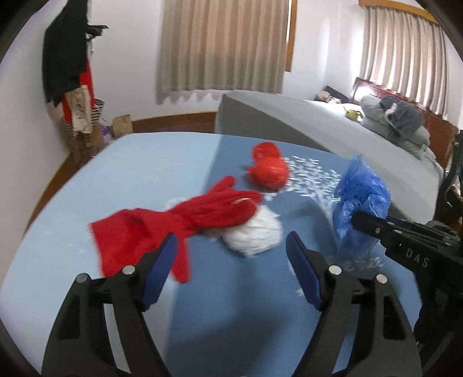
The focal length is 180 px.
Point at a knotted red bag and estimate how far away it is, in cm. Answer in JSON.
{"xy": [269, 170], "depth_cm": 22.7}
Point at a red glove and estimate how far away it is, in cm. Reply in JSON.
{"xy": [179, 224], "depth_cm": 17.0}
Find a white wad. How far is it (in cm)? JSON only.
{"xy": [254, 232], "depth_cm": 15.0}
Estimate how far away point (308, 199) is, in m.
0.238
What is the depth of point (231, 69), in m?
1.675
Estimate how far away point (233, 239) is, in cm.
15.7
